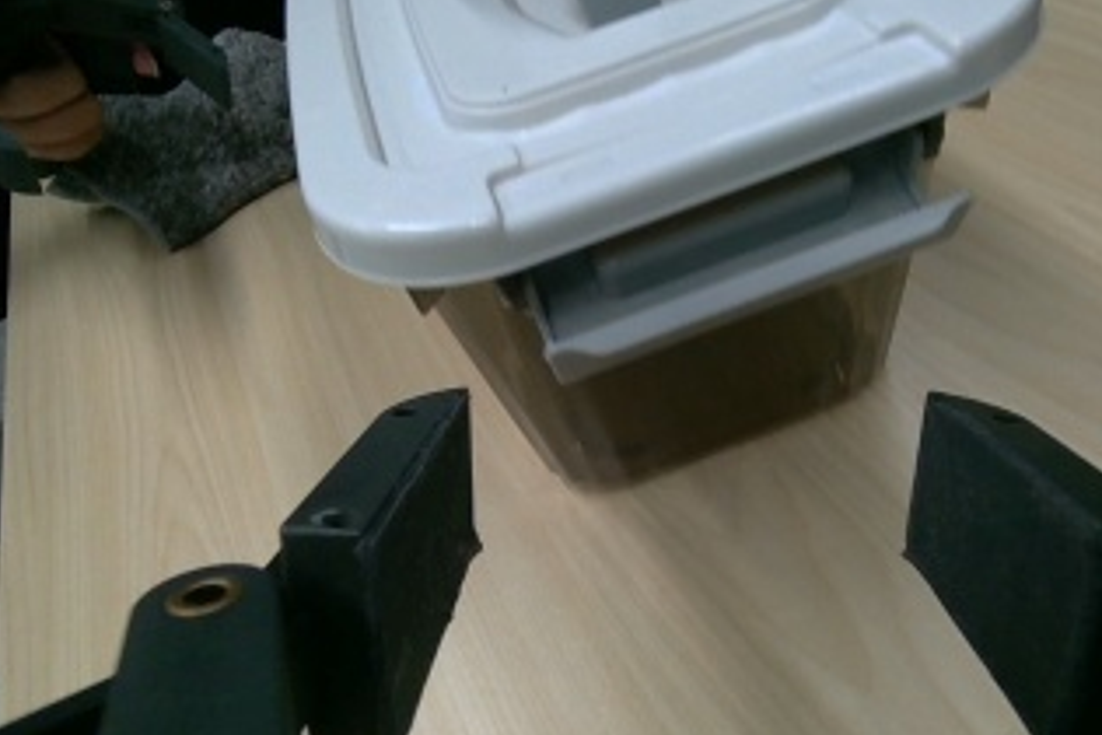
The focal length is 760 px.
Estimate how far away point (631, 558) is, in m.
0.24
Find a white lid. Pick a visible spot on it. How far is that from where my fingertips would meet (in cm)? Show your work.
Where the fingertips would meet: pixel (679, 429), depth ≈ 11.2 cm
White lid: pixel (512, 131), depth ≈ 16.8 cm
Ahead = object depth - fingertip depth = 16.8 - 11.2 = 5.6 cm
Right of the fingertips ≈ -3.2 cm
Down from the fingertips ≈ -6.3 cm
Straight-line distance = √(ahead² + right² + down²) = √(5.6² + (-3.2)² + (-6.3)²) = 9.0 cm
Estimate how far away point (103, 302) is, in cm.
39.2
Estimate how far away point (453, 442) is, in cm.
9.1
